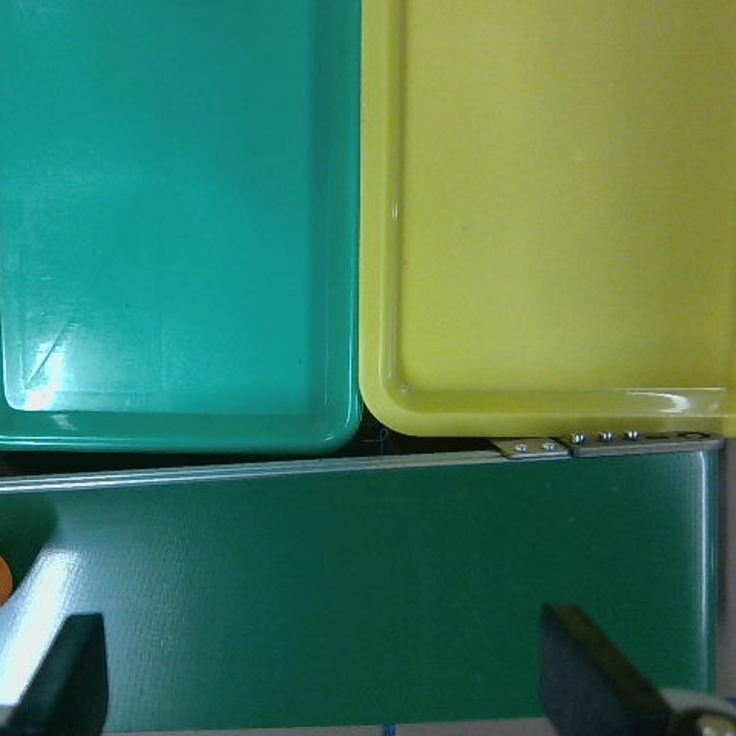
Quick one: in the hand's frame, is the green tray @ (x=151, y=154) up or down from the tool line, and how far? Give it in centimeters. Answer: 15.8 up
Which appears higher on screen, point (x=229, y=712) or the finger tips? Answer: the finger tips
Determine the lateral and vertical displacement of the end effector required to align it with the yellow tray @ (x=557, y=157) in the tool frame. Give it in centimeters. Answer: 16.3 to the right, then 15.4 up
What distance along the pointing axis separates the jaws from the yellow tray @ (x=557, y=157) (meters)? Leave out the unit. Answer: 0.289
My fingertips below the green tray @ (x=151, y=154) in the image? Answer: yes
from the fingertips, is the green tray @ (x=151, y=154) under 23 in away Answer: yes
